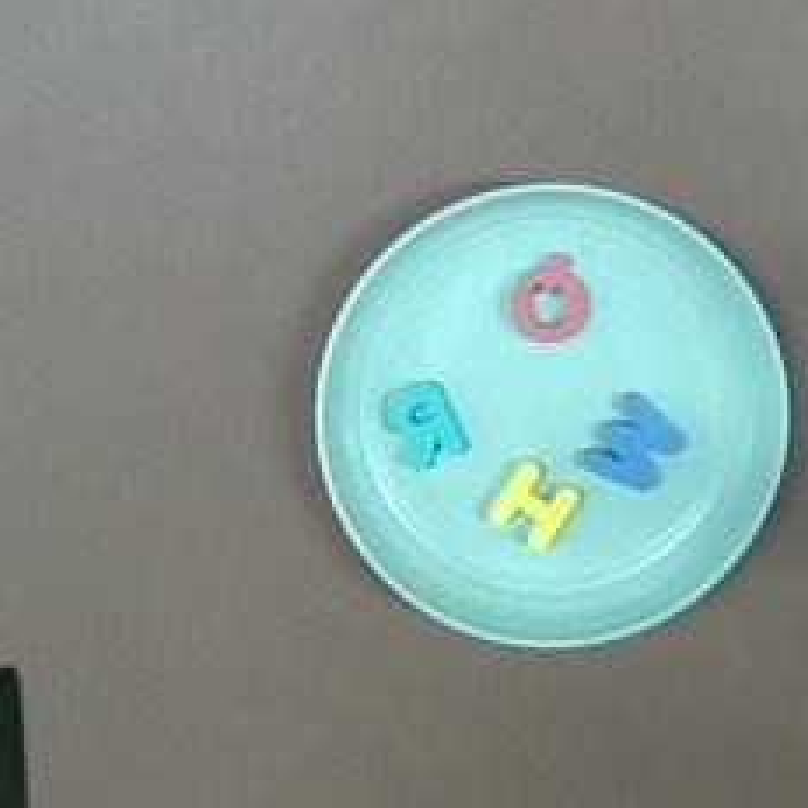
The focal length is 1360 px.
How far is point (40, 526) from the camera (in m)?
0.599
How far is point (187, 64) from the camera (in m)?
0.579
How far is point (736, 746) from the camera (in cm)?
61.4
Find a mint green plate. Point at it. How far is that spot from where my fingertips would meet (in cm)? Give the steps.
Where the fingertips would meet: at (426, 748), depth ~ 16.4 cm
Mint green plate: at (676, 334), depth ~ 58.7 cm
Forward = object depth - fingertip depth = 58.7 - 16.4 = 42.3 cm
Right of the fingertips ~ 8.2 cm
Down from the fingertips ~ -2.0 cm
Distance = sqrt(forward**2 + right**2 + down**2) = sqrt(42.3**2 + 8.2**2 + (-2.0)**2) = 43.1 cm
